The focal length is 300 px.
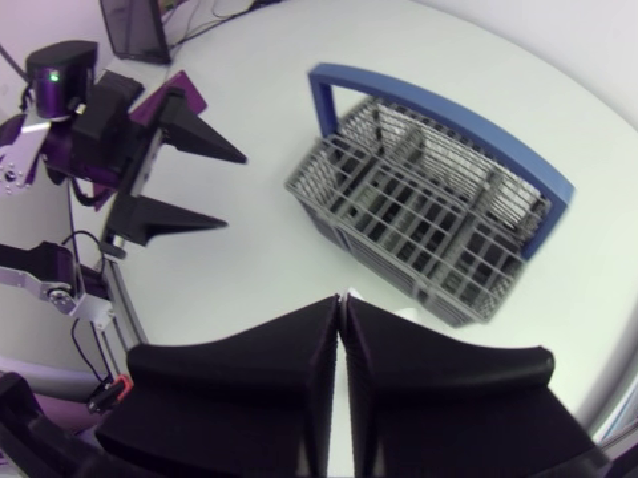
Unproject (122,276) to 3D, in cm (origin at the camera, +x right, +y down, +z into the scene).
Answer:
(-35.1, 7.1, 45.6)

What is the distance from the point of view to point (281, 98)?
50.1cm

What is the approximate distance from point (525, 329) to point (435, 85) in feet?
1.312

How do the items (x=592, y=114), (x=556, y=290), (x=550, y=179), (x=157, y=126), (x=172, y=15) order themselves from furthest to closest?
1. (x=172, y=15)
2. (x=592, y=114)
3. (x=556, y=290)
4. (x=157, y=126)
5. (x=550, y=179)

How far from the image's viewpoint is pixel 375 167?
26.5cm

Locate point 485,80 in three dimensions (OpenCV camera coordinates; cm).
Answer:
(28.5, -27.6, 41.4)

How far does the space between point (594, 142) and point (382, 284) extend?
0.433m

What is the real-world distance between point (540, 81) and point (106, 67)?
1524 millimetres

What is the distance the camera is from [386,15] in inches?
21.38

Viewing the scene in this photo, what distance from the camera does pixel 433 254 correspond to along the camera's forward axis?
225 millimetres

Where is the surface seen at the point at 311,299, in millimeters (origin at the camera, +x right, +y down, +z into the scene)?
(-9, 73, 361)

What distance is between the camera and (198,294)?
404 millimetres

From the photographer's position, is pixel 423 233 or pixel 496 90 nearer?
pixel 423 233

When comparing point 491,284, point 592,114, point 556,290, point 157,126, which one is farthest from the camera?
point 592,114

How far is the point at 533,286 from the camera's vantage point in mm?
294

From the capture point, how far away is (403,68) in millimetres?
463

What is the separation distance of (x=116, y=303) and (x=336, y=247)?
13.99 inches

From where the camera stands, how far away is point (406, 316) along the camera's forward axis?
32.4 cm

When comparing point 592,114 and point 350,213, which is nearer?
point 350,213

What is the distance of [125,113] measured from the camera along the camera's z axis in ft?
0.614

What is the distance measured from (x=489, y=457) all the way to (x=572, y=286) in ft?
1.257

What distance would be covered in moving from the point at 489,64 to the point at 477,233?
1.382 feet

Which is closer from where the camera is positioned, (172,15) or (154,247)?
(154,247)
